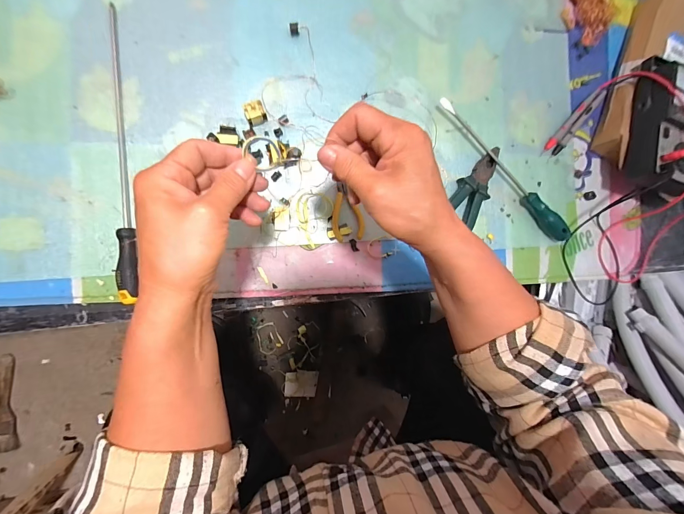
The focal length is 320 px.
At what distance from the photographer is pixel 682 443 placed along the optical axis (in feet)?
0.759

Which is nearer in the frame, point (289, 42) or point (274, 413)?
point (289, 42)

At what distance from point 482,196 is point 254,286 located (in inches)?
14.07

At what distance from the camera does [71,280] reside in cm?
42.0

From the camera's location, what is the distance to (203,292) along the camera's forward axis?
0.229m

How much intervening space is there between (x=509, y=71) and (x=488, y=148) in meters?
0.136

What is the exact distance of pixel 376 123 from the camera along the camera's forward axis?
227 mm

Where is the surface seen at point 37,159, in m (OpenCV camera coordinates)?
(-0.393, -0.126, 0.413)

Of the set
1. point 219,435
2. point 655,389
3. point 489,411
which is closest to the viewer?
point 219,435

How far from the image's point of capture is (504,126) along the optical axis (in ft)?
1.663

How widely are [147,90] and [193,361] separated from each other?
38.8 cm

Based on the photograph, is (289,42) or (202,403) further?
(289,42)

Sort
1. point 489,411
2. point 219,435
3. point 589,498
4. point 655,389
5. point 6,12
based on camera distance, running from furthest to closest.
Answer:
1. point 655,389
2. point 6,12
3. point 489,411
4. point 219,435
5. point 589,498

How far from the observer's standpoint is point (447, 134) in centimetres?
48.5

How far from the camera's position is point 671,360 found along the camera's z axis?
0.624 m

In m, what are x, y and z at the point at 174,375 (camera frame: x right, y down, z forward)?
(-0.116, 0.082, 0.221)

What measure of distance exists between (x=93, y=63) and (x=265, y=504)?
552mm

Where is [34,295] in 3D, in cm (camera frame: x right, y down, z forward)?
(-39.2, 4.9, 40.8)

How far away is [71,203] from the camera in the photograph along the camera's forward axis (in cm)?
41.8

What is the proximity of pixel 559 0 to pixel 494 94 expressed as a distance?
0.201 meters

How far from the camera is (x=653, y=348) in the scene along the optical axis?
64.8cm

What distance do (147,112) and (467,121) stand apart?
1.518ft
